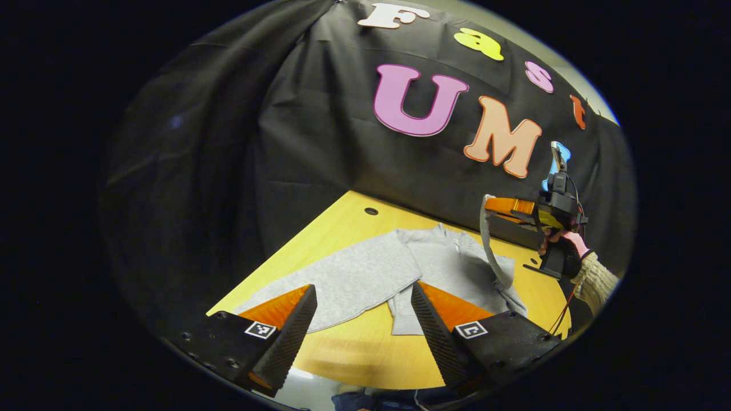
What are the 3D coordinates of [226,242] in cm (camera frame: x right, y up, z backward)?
(-53.8, -14.2, -53.9)

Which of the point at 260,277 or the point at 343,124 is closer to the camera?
the point at 260,277

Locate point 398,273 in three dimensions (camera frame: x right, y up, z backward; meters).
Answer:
(0.072, -0.165, -0.394)

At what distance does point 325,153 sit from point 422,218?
48.8 centimetres

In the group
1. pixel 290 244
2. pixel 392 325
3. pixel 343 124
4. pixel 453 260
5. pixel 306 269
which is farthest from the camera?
pixel 343 124

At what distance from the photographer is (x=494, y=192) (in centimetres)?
60.8

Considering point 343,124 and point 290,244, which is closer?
point 290,244

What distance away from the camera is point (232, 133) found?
1.315ft

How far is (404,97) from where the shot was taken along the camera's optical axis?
512mm

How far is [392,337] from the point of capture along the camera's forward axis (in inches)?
10.06

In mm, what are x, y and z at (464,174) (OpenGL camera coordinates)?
(369, 152, -614)

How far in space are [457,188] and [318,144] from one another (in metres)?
0.570

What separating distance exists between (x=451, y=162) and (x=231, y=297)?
780 millimetres

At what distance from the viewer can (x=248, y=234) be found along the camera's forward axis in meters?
0.664

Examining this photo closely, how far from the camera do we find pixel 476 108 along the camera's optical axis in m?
0.464

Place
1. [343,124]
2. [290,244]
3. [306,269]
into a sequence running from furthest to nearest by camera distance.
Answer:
[343,124]
[290,244]
[306,269]

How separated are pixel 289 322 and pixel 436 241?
560 mm

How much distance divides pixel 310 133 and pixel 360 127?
0.185m

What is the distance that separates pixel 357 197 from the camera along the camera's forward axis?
770 millimetres

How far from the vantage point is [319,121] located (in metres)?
0.578

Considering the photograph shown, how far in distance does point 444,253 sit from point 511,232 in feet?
1.459

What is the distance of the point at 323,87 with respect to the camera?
1.622 feet

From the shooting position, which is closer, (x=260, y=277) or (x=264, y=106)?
(x=260, y=277)
